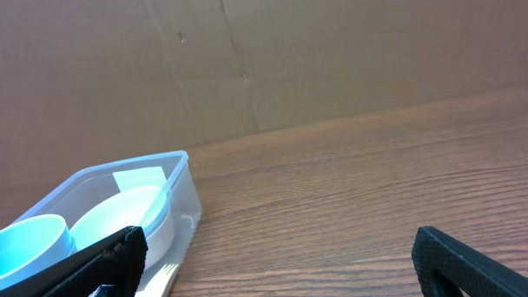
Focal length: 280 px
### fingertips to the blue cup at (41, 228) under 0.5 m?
yes

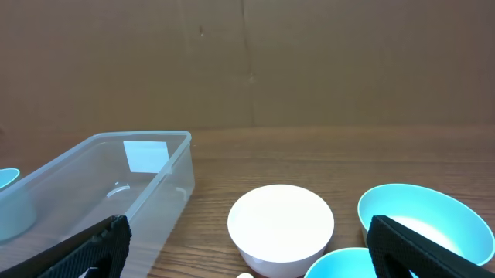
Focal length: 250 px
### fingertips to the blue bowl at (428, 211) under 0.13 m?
no

